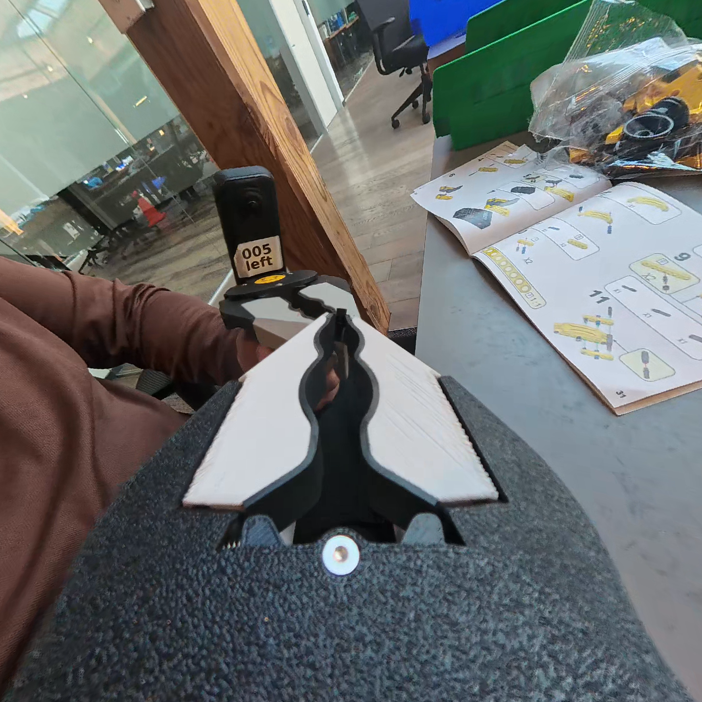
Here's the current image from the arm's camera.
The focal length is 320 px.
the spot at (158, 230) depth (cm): 469.5
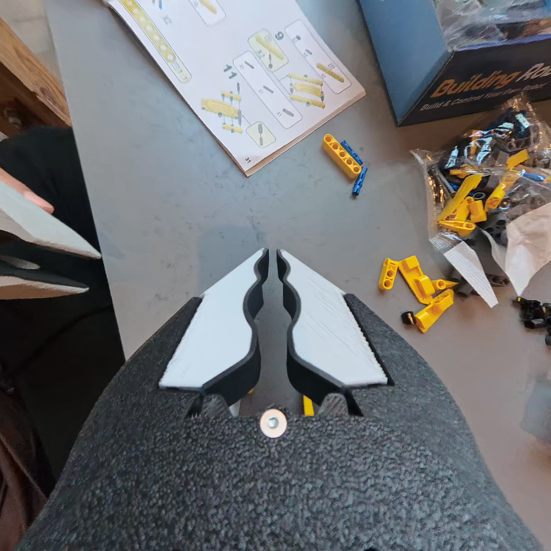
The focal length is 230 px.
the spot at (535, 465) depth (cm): 16.6
